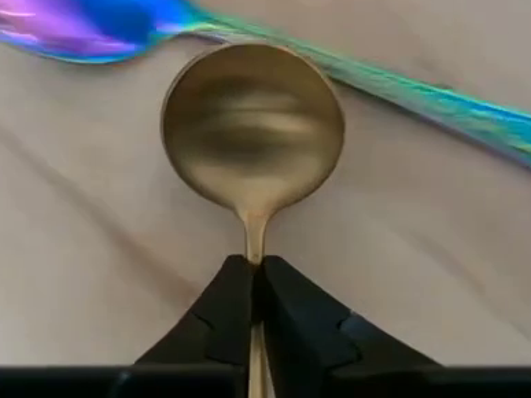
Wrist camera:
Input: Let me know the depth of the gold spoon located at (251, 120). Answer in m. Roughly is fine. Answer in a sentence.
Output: The z-distance from the camera to the gold spoon located at (251, 120) is 0.10m.
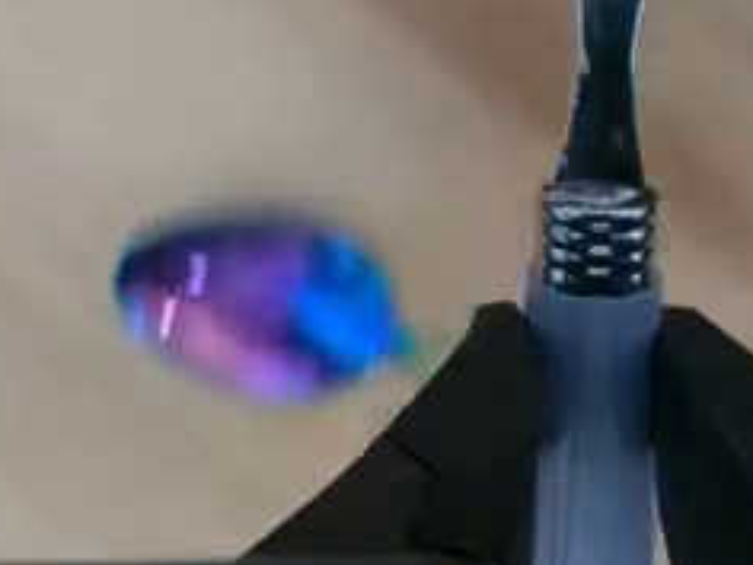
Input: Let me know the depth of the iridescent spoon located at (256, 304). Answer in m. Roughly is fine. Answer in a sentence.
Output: The z-distance from the camera to the iridescent spoon located at (256, 304) is 0.23m.
